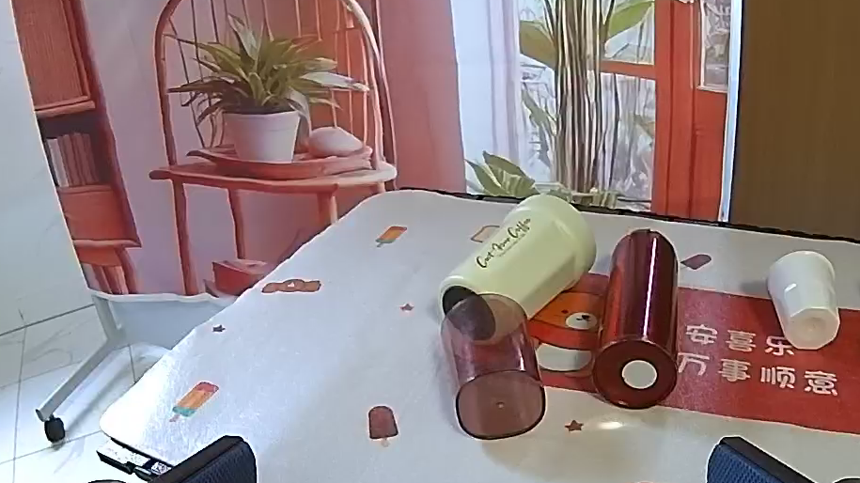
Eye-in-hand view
Query: If the camera were level and pointing due south, would the dark red tumbler at pixel (637,331) be toward the west or east?
Result: west
Query: Once the photo is flipped left to right, which side of the frame holds the dark red tumbler at pixel (637,331), left or right?
Result: left
